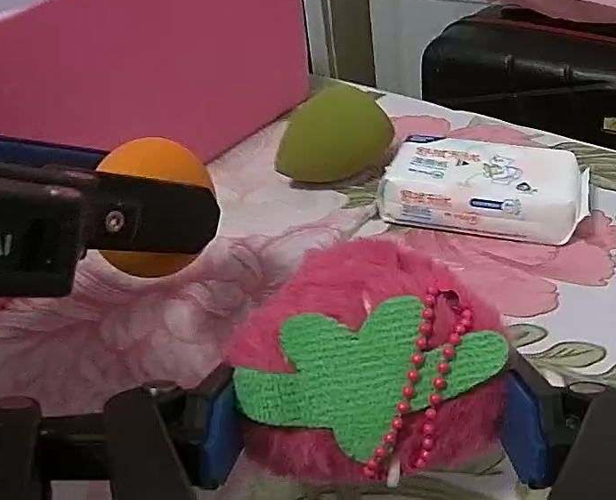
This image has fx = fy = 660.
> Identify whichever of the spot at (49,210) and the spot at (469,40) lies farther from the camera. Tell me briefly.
The spot at (469,40), it's more distant.
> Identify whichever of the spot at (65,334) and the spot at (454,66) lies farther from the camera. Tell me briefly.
The spot at (454,66), it's more distant.
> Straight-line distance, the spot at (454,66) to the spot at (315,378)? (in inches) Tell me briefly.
Estimated: 29.2 inches.
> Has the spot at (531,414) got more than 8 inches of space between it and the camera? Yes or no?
no
